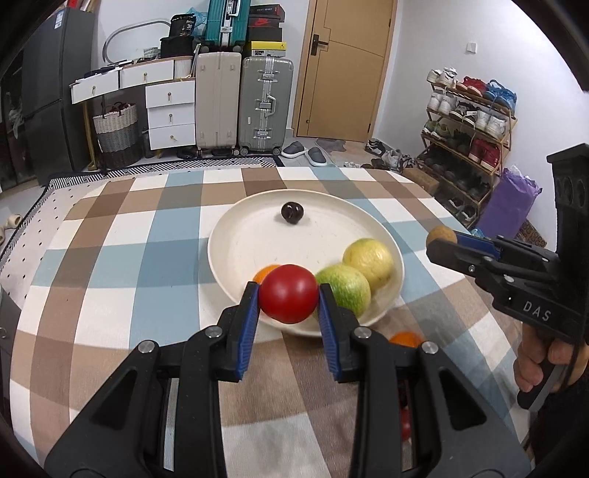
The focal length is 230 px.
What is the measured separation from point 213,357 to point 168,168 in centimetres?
197.4

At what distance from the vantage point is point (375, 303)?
23.4 cm

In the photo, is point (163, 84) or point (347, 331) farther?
point (163, 84)

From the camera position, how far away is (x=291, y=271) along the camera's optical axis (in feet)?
0.40

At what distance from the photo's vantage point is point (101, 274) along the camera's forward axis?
8.79 inches

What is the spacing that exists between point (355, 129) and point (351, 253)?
11.097ft

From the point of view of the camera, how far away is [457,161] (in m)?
1.58

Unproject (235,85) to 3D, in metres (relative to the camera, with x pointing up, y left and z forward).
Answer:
(1.209, 0.440, 1.573)

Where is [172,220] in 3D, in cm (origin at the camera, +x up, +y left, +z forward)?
(1.6, 18.3, 32.7)

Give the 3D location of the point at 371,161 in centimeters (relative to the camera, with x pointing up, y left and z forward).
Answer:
(84.5, -101.4, 254.8)

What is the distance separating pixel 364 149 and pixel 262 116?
1.78 metres

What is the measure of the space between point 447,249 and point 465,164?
2.10 meters

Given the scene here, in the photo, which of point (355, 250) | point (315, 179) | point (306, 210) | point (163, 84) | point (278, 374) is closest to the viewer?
point (278, 374)

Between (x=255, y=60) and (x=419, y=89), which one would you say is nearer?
(x=255, y=60)

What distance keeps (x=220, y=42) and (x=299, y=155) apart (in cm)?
136.4

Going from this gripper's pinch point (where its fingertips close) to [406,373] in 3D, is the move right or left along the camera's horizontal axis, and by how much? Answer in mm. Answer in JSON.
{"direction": "right", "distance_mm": 42}

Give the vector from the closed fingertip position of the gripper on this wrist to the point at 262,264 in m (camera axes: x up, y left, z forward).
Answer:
(-0.008, 0.032, 0.149)

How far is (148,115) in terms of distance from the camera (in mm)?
1490

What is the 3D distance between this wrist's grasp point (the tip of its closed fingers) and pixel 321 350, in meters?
0.12

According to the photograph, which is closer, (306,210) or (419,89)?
(306,210)

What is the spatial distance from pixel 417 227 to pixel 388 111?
10.511ft

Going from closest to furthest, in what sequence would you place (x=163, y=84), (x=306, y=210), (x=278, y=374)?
(x=278, y=374), (x=306, y=210), (x=163, y=84)

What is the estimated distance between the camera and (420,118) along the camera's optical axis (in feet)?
7.19

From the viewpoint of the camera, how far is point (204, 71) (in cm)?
139.8

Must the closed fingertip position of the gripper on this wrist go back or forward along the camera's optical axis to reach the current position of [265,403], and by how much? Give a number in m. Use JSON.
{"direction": "forward", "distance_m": 0.025}

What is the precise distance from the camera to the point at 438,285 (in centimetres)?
28.5

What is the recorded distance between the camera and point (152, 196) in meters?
0.37
